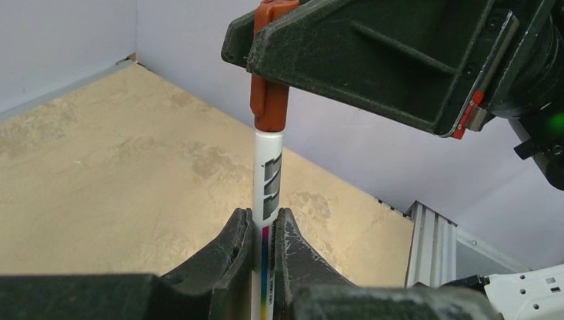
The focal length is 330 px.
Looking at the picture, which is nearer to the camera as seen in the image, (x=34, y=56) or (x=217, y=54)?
(x=34, y=56)

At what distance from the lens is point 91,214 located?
1.538 ft

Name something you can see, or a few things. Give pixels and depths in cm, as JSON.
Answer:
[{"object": "pen", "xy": [267, 174], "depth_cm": 11.7}, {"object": "dark red cap", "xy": [270, 103], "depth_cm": 10.5}]

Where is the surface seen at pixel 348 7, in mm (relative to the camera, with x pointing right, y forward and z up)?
(21, 102, 47)

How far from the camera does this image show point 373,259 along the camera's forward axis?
57.7 centimetres

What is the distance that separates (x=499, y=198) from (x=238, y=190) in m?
0.498

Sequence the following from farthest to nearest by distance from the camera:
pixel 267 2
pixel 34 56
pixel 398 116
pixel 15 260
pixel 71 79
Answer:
pixel 71 79, pixel 34 56, pixel 15 260, pixel 398 116, pixel 267 2

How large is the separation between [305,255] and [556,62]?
17.4 cm

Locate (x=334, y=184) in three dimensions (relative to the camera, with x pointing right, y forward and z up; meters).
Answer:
(0.108, 0.682, -0.050)

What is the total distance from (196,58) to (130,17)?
16.8 centimetres

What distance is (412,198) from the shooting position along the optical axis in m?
0.708

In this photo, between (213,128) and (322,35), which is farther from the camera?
(213,128)

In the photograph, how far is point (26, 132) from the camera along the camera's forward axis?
0.530 metres

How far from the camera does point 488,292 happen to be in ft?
1.252

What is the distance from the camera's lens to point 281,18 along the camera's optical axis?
9.5 cm

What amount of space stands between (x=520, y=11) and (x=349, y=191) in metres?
0.574

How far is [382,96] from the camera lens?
0.412 ft

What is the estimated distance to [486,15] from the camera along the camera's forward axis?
117mm
